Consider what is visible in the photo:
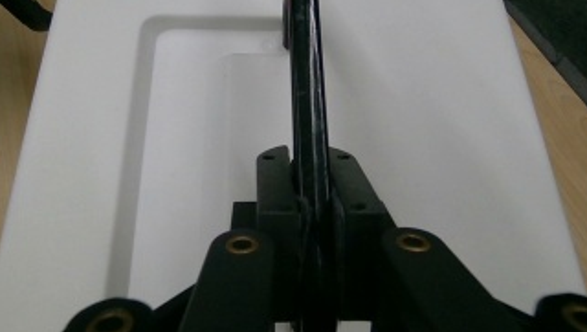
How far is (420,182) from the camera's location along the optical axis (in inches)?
5.46

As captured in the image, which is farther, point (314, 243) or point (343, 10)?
point (343, 10)

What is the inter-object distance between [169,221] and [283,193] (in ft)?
0.192

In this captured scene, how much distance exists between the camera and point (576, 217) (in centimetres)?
36.5

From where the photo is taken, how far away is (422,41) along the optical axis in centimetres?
17.2

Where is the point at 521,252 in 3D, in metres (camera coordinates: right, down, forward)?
(0.070, 0.026, 0.128)

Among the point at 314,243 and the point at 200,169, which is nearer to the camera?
the point at 314,243

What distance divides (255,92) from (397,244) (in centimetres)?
9.5

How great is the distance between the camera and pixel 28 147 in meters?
0.121

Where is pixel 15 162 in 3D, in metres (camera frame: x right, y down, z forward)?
(-0.260, -0.003, 0.355)

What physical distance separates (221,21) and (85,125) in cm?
7.0

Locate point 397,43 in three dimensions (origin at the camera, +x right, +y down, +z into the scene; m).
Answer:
(0.044, -0.052, 0.170)

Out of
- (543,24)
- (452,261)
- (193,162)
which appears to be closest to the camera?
(452,261)

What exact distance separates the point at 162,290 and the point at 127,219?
2.5 centimetres

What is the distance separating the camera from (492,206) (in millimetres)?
136

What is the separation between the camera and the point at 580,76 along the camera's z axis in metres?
1.363

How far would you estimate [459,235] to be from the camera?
12.9 centimetres

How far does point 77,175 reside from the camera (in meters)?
0.120

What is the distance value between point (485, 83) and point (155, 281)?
14.6 centimetres

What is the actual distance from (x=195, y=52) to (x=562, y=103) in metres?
0.396

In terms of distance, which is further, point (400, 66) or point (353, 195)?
point (400, 66)

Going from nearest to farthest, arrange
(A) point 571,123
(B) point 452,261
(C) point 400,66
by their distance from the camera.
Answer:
(B) point 452,261 < (C) point 400,66 < (A) point 571,123

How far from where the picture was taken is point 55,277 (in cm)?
10.2
